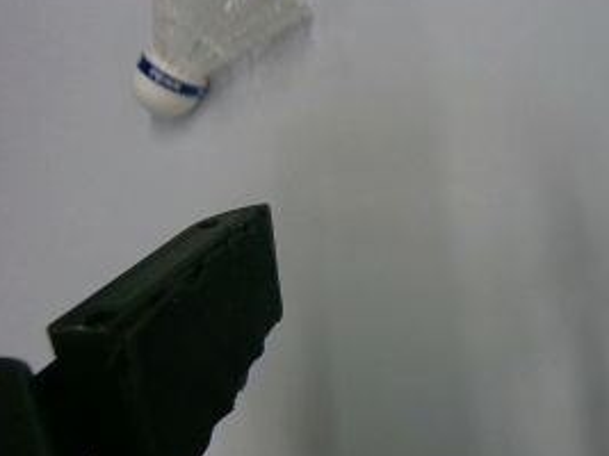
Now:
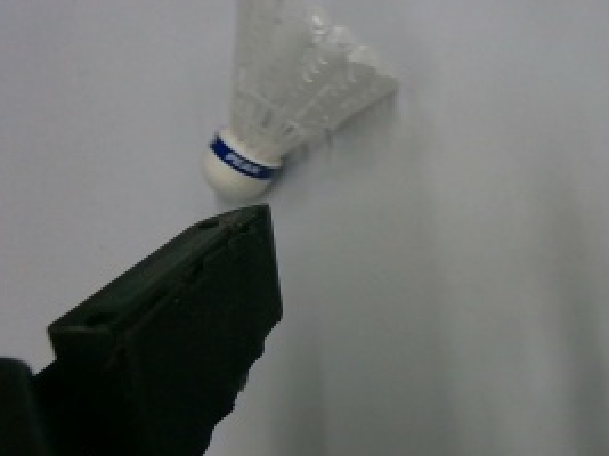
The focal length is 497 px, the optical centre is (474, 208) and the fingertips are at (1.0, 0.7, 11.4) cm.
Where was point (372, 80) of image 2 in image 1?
[293, 10]
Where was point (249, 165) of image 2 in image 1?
[170, 80]
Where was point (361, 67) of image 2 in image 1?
out of view
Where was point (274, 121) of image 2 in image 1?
[202, 47]
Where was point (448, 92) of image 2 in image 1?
[357, 20]
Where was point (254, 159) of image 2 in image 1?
[176, 75]
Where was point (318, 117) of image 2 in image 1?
[242, 43]
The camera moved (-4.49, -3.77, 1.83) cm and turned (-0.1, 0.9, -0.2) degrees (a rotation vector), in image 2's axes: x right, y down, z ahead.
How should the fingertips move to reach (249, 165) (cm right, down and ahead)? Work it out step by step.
Match in image 1: (170, 80)
Lens distortion: small
Without the rotation = (170, 80) rotated by (0.1, -0.9, 0.2) degrees = (159, 77)
Shift in x = 159 - 249 = -90 px
Pixels from centre = 159 - 474 = -315 px
Depth = (focal length × move right - pixels from centre × move ahead) / shift = (497 × (-4.49) - (-315) × 1.83) / (-90) = (-2231.53 - (-576.45)) / (-90) = -1655.08 / (-90) = 18.4 cm
Right of the camera = (x - centre x) × depth / focal length = (249 - 474) × 18.4 / 497 = -8.3 cm
Down from the camera = (y - centre y) × depth / focal length = (165 - 208) × 18.4 / 497 = -1.6 cm
Offset = (right, down, depth) - fingertips = (-8.3, -1.6, 18.4) - (1.0, 0.7, 11.4) = (-9.3, -2.3, 7.0) cm
Between the fingers? no
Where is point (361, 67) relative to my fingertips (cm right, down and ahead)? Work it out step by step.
Match in image 1: out of view, so can't triangulate
Depth by eye ≈ 17.0 cm
Right of the camera = (x - centre x) × depth / focal length = (361 - 474) × 17.0 / 497 = -3.9 cm
Down from the camera = (y - centre y) × depth / focal length = (67 - 208) × 17.0 / 497 = -4.8 cm
Offset = (right, down, depth) - fingertips = (-3.9, -4.8, 17.0) - (1.0, 0.7, 11.4) = (-4.9, -5.5, 5.6) cm
Between the fingers? no
